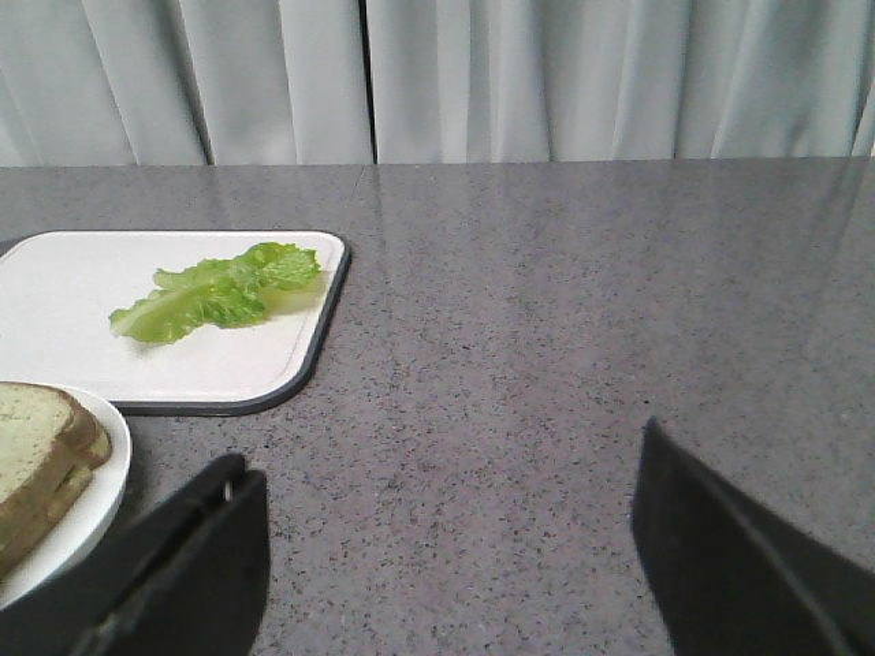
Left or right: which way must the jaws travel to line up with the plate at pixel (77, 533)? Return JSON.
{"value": "left"}
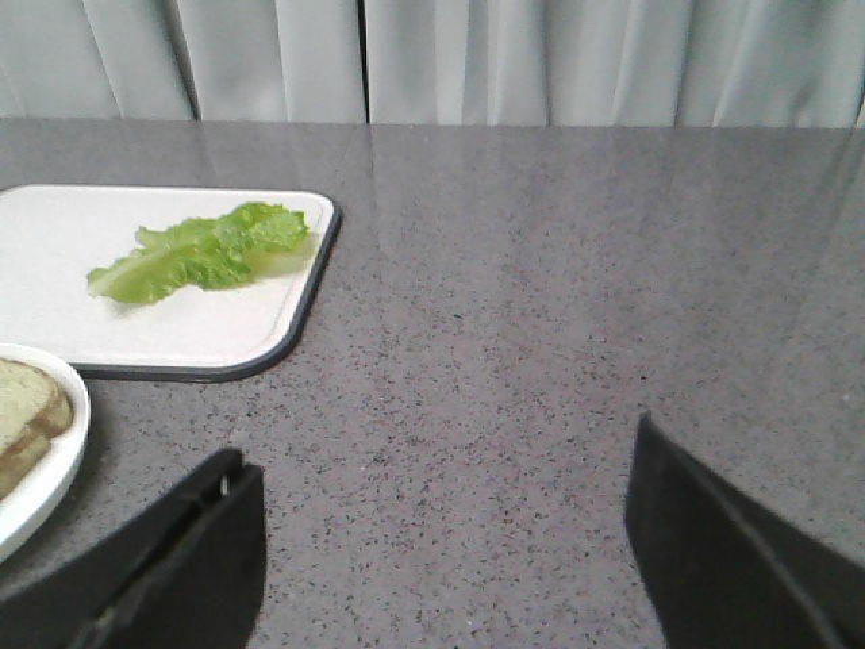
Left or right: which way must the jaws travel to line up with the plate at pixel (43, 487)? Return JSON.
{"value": "left"}
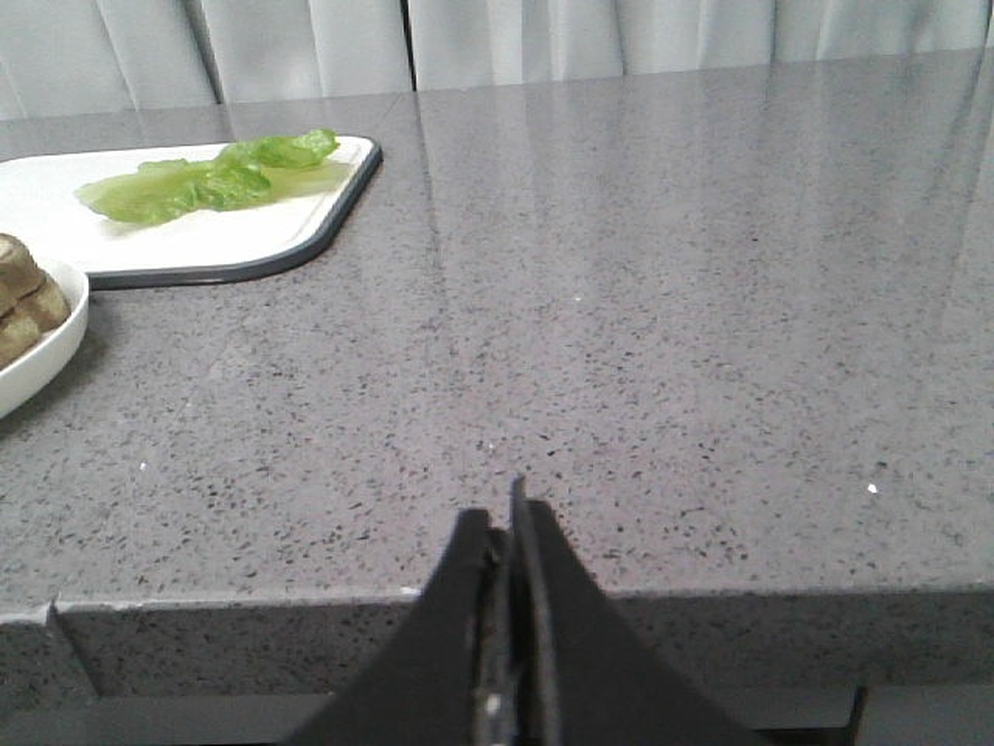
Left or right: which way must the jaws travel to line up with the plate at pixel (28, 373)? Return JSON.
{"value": "left"}
